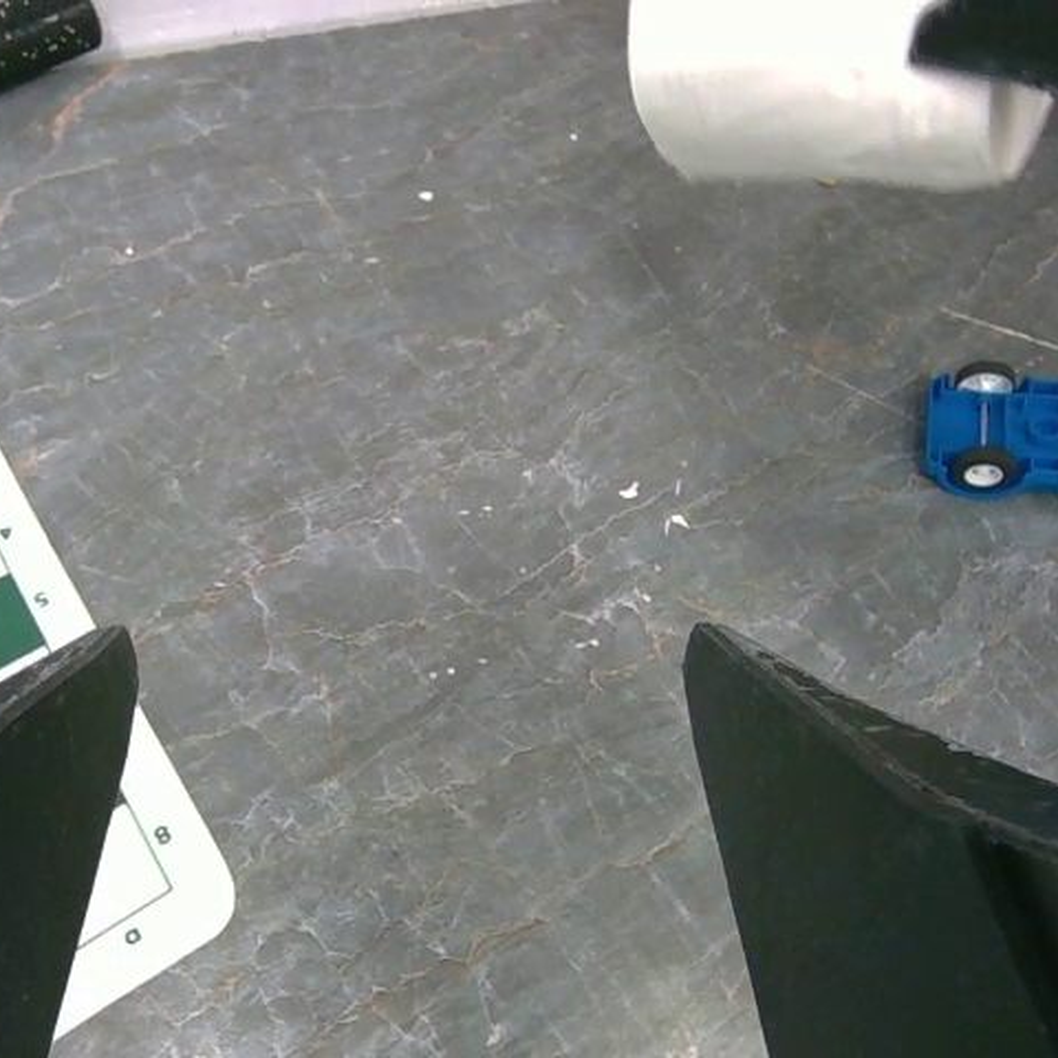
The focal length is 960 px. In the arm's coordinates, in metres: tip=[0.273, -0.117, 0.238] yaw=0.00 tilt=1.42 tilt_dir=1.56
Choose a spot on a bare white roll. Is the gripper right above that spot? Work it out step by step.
Bare white roll: at (781, 89)
Spot straight below the gripper: (393, 905)
Error right in the picture ≈ 0.109 m
Error up in the picture ≈ 0.191 m
Picture right, in the arm's axes = (cos(yaw), sin(yaw)) = (cos(0.00), sin(0.00)) = (1.000, 0.000)
Picture up, in the arm's axes = (-sin(yaw), cos(yaw)) = (0.000, 1.000)
Move = error right × picture right + error up × picture up = 0.109 × (1.000, 0.000) + 0.191 × (0.000, 1.000) = (0.109, 0.191) m
Target = tip + move = (0.273, -0.117) + (0.109, 0.191) = (0.382, 0.074) m
Length of the move = √(0.109² + 0.191²) = 0.220 m
Lined up (within 0.02 m)? 0.220 ≥ 0.02, so no
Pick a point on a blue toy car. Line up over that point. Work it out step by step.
Blue toy car: at (1048, 435)
Spot straight below the gripper: (393, 905)
Error right in the picture ≈ 0.287 m
Error up in the picture ≈ 0.189 m
Picture right, in the arm's axes = (cos(yaw), sin(yaw)) = (cos(0.00), sin(0.00)) = (1.000, 0.000)
Picture up, in the arm's axes = (-sin(yaw), cos(yaw)) = (0.000, 1.000)
Move = error right × picture right + error up × picture up = 0.287 × (1.000, 0.000) + 0.189 × (0.000, 1.000) = (0.287, 0.189) m
Target = tip + move = (0.273, -0.117) + (0.287, 0.189) = (0.560, 0.072) m
Length of the move = √(0.287² + 0.189²) = 0.344 m
Lined up before the move (within 0.02 m)? 0.344 ≥ 0.02, so no
